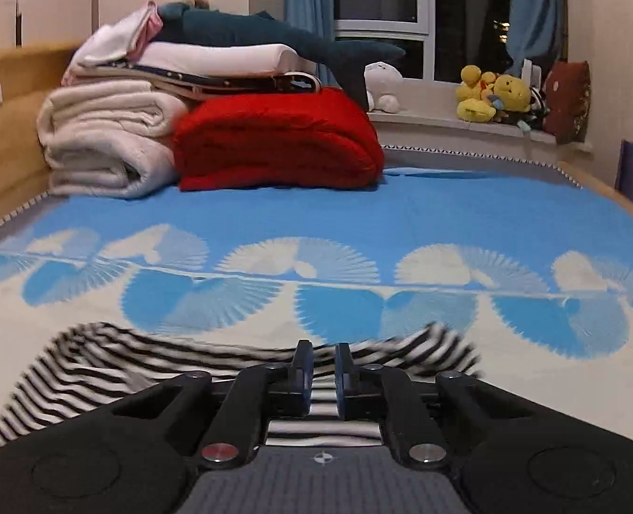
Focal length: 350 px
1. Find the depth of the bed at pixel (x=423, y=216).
Approximately 775 millimetres
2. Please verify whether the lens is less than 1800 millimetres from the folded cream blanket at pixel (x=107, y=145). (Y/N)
Y
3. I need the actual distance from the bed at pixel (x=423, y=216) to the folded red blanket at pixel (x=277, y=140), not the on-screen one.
Approximately 410 millimetres
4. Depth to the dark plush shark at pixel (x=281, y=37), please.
Approximately 929 millimetres
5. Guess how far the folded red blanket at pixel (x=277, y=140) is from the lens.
Approximately 868 millimetres
